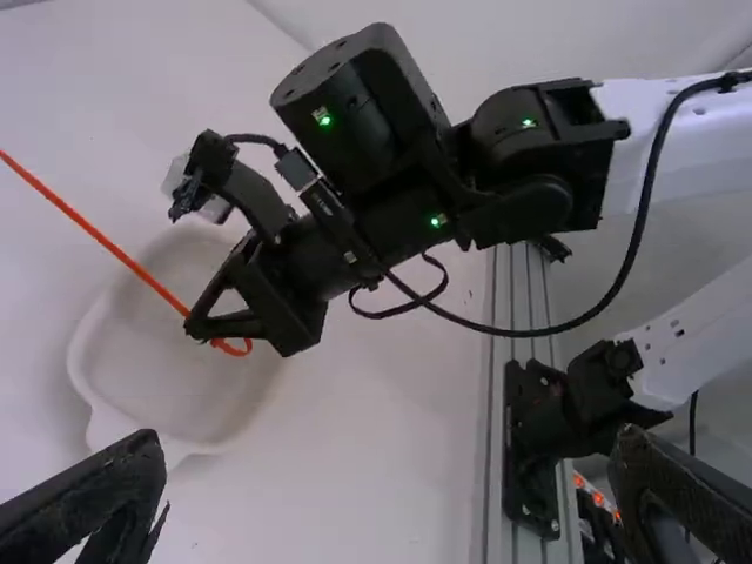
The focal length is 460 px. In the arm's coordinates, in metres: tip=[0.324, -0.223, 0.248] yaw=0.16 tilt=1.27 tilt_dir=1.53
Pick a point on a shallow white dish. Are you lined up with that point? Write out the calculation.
Shallow white dish: pixel (142, 375)
Spot straight below the gripper: below the picture
Gap right in the picture: about -0.047 m
Gap up in the picture: about 0.151 m
Picture right, in the arm's axes = (cos(yaw), sin(yaw)) = (cos(0.16), sin(0.16)) = (0.987, 0.159)
Picture up, in the arm's axes = (-sin(yaw), cos(yaw)) = (-0.159, 0.987)
Move = gap right * picture right + gap up * picture up = -0.047 * (0.987, 0.159) + 0.151 * (-0.159, 0.987) = (-0.070, 0.142) m
Target = tip + move = (0.324, -0.223) + (-0.070, 0.142) = (0.254, -0.081) m
Distance to move = sqrt((-0.070)^2 + 0.142^2) = 0.158 m
Lined up (within 0.02 m)? 0.158 >= 0.02, so no
